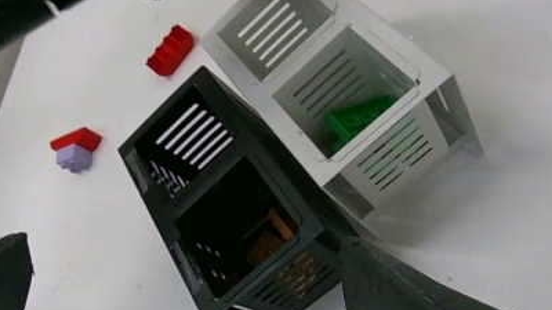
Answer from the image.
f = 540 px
> Is the green lego at (349, 121) left or right of the robot hand?
right
